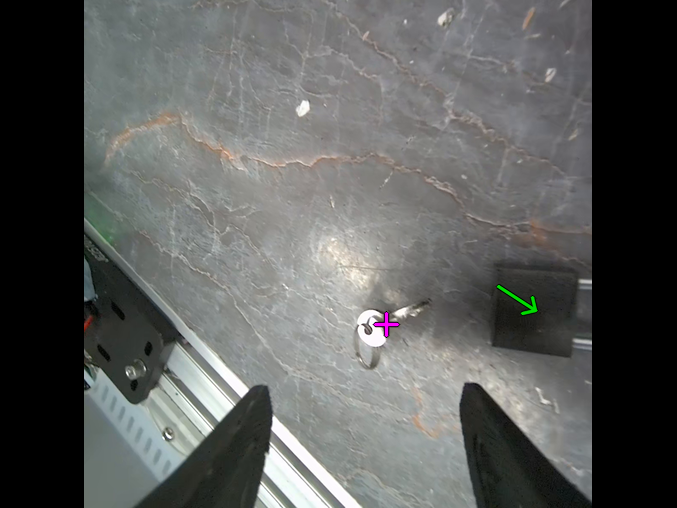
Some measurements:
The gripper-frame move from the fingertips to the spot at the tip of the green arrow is 7 centimeters to the right, 2 centimeters up and 2 centimeters forward.
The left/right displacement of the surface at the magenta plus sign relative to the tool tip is 1 centimeter to the right.
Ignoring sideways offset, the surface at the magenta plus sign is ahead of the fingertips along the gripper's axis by 5 centimeters.
